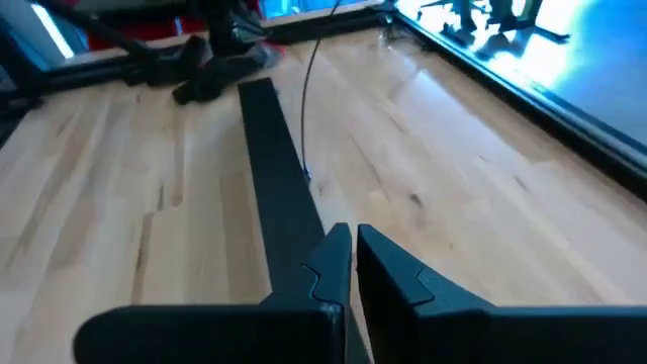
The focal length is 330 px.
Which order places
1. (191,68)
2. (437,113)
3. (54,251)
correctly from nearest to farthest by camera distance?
(54,251) → (437,113) → (191,68)

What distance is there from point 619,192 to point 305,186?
31.5cm

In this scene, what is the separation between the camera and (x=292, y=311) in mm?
36

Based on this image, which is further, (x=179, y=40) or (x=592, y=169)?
(x=179, y=40)

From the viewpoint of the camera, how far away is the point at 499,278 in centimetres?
27.3

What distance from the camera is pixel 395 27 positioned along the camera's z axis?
672 mm

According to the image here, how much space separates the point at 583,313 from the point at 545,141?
1.417ft

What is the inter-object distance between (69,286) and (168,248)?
90mm

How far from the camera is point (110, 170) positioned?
419 mm

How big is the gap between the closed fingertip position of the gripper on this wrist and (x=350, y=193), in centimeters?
24.7

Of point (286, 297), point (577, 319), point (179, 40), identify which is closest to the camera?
point (577, 319)

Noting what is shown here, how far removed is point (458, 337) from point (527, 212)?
330 mm

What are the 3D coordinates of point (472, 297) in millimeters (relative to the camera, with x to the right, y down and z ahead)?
(28, 21, 61)

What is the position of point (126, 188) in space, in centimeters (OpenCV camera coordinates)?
(-23.6, 0.6, 39.1)

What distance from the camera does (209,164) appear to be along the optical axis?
16.20 inches

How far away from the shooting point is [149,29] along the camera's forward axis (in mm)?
789

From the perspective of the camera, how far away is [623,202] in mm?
318

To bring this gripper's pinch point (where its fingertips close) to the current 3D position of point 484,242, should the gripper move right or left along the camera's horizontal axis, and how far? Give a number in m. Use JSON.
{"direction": "right", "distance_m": 0.135}

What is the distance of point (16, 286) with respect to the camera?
30.6 cm

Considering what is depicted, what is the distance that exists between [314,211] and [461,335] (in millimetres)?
228

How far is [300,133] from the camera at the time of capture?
17.41 inches

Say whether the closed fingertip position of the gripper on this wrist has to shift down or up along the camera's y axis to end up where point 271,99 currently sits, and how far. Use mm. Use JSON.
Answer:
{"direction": "up", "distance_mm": 122}

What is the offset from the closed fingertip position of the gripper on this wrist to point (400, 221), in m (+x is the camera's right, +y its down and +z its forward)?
(0.064, 0.019, 0.214)

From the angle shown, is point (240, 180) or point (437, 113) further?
point (437, 113)

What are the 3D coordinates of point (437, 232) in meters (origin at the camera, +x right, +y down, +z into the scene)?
(0.106, 0.046, 0.311)

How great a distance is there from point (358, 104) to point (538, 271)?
31.0cm

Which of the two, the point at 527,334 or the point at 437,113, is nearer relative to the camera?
the point at 527,334
